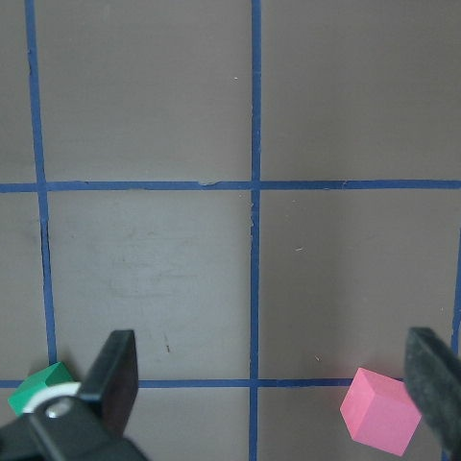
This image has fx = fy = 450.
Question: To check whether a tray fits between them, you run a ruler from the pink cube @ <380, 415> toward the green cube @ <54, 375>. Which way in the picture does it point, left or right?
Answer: Left

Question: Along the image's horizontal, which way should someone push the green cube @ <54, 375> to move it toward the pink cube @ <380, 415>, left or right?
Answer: Right

